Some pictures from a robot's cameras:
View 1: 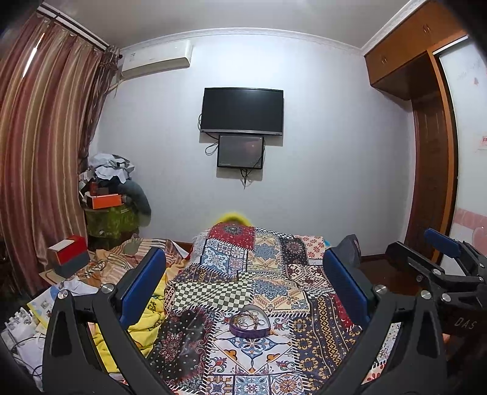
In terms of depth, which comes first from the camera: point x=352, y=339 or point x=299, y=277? Point x=352, y=339.
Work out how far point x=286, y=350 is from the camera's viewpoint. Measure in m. 0.31 meters.
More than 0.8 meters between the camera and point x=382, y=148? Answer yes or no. Yes.
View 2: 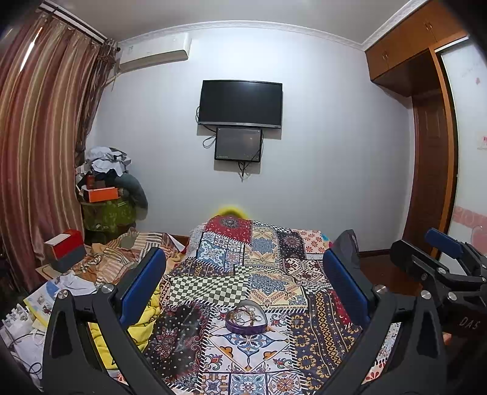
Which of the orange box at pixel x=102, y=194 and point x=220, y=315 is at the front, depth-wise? Point x=220, y=315.
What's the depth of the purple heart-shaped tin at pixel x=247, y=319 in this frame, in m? 0.38 meters.
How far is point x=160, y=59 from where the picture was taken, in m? 1.42 meters.
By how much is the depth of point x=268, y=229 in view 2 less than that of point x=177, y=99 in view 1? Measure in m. 0.56 meters.
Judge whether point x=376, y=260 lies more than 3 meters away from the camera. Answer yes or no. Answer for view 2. No.
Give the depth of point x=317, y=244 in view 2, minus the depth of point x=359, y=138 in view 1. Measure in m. -0.64 meters.
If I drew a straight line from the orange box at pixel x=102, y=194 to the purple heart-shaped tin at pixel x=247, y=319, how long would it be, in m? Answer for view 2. 1.49 meters.
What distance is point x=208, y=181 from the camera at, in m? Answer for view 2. 1.69 meters.
